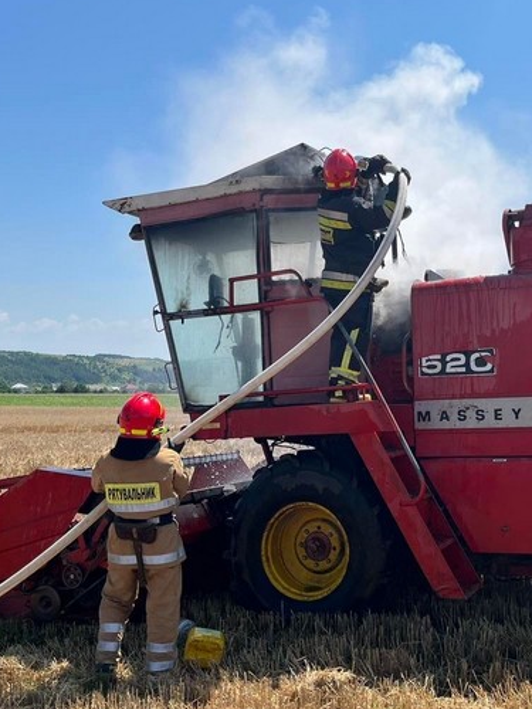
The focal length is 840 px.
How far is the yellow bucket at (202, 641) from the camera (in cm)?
475.8
